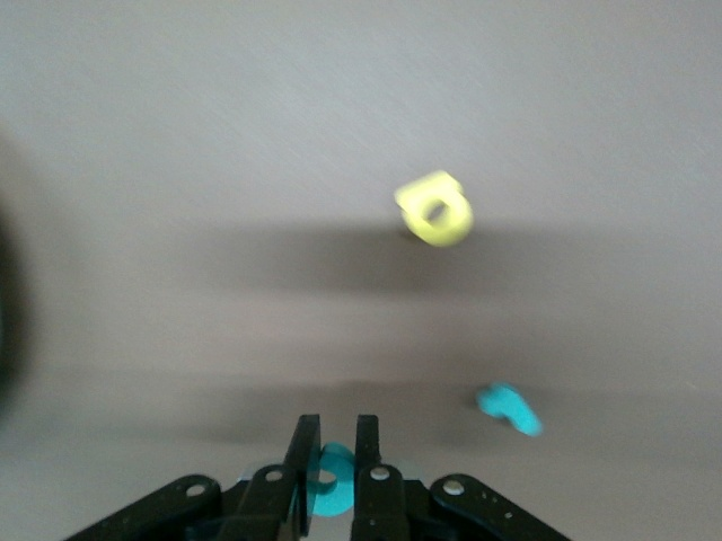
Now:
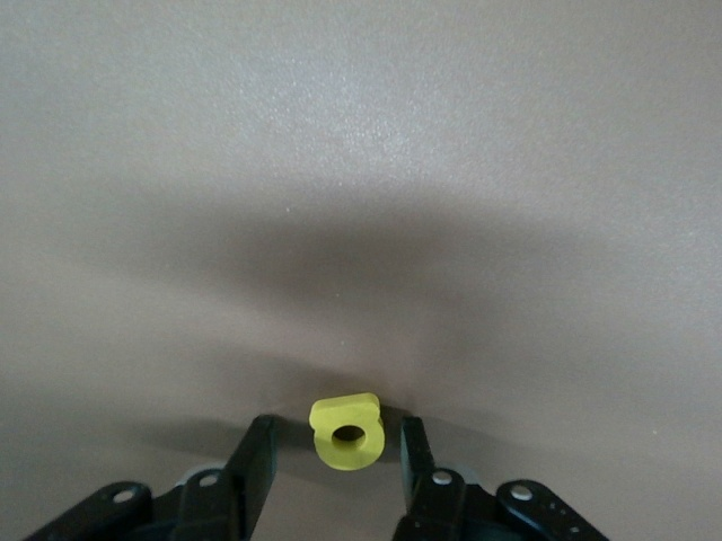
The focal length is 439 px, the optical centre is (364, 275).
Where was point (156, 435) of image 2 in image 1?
[283, 261]
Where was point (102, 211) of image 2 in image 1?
[205, 81]
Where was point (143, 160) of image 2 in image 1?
[227, 31]
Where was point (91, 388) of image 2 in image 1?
[226, 232]
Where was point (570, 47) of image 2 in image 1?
out of view
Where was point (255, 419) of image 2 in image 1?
on the gripper
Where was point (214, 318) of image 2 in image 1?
[308, 146]
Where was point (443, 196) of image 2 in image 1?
out of view
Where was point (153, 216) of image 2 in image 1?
[244, 74]
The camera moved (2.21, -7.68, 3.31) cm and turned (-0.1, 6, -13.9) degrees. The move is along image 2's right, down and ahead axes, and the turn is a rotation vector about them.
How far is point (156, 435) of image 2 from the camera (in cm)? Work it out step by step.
Match in image 1: (283, 261)
Lens distortion: small
Without the rotation = (283, 261) rotated by (0.1, -6, 13.9) degrees = (241, 235)
Disparity in y = 235 - 435 = -200 px
Pixels from centre = 235 - 275 = -40 px
Depth = (focal length * move down - pixels from centre * move ahead) / disparity = (439 * (-7.68) - (-40) * 3.31) / (-200) = (-3371.52 - (-132.4)) / (-200) = -3239.12 / (-200) = 16.2 cm
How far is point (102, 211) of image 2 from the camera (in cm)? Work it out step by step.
Match in image 1: (205, 81)
Lens distortion: small
Without the rotation = (205, 81) rotated by (0.1, -6, 13.9) degrees = (206, 33)
Disparity in y = 33 - 211 = -178 px
Pixels from centre = 33 - 275 = -242 px
Depth = (focal length * move down - pixels from centre * move ahead) / disparity = (439 * (-7.68) - (-242) * 3.31) / (-178) = (-3371.52 - (-801.02)) / (-178) = -2570.5 / (-178) = 14.4 cm
